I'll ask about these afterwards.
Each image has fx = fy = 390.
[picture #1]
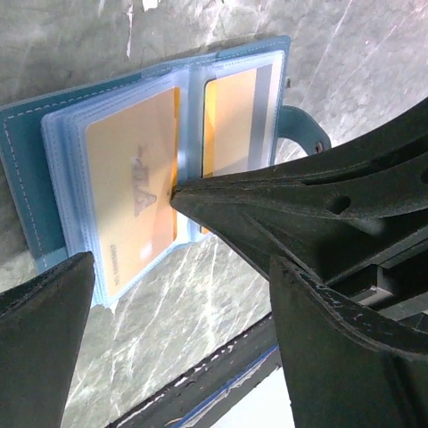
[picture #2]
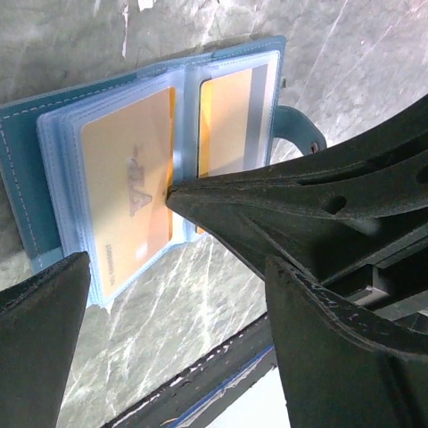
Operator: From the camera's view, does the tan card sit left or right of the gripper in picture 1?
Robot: left
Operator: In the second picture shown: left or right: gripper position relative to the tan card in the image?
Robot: right
